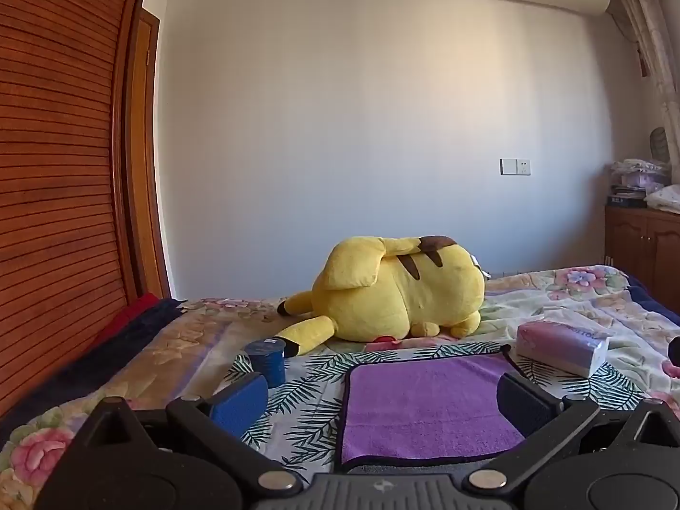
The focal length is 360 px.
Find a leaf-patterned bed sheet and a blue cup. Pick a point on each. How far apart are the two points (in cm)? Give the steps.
Leaf-patterned bed sheet: pixel (305, 407), depth ~ 48.1 cm
Blue cup: pixel (269, 361), depth ~ 52.0 cm
Difference in the image plane ~ 8.5 cm
Depth difference = 52.0 - 48.1 = 3.9 cm
Distance = sqrt(difference in the image plane**2 + depth difference**2) = sqrt(8.5**2 + 3.9**2) = 9.4 cm
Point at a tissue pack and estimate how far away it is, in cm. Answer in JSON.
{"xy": [564, 347], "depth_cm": 51.8}
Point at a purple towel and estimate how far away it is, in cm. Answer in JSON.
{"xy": [427, 409], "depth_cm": 45.7}
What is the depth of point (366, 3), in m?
1.381
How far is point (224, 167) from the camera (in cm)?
158.5
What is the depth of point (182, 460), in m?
0.062
